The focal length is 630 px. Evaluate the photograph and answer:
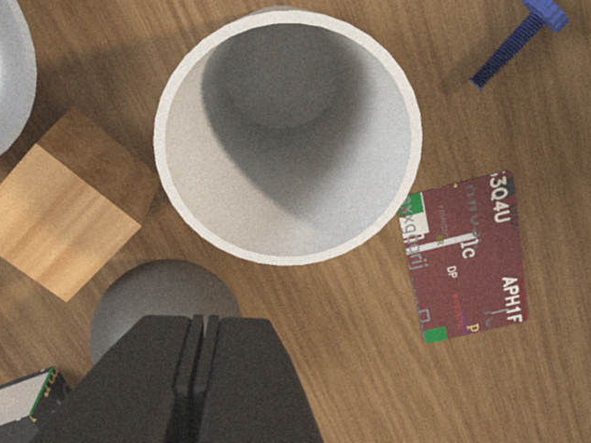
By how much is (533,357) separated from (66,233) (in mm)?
243

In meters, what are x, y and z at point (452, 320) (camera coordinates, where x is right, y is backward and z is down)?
(0.080, -0.319, 0.050)

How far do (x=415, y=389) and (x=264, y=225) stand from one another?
7.06 inches

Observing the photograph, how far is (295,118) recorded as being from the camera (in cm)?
26.6

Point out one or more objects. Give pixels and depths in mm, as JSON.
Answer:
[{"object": "cup", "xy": [287, 137], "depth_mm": 260}, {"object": "cube", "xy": [66, 205], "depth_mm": 232}, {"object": "card", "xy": [465, 257], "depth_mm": 303}, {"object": "bolt", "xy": [522, 36], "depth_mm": 246}]

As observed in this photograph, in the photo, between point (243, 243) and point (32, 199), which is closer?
point (243, 243)

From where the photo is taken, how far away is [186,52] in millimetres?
255

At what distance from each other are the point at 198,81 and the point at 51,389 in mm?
193

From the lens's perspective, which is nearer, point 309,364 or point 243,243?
point 243,243

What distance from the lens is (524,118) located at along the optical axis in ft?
0.898

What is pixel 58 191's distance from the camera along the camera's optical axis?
0.753 ft

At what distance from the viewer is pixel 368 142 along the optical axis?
213mm

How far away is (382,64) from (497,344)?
21.1 centimetres

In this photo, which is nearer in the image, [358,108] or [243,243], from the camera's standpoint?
[243,243]

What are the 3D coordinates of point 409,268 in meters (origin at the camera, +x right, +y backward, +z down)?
(0.055, -0.304, 0.023)

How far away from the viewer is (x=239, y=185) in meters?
0.217

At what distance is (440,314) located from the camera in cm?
31.7

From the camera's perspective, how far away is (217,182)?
208 mm
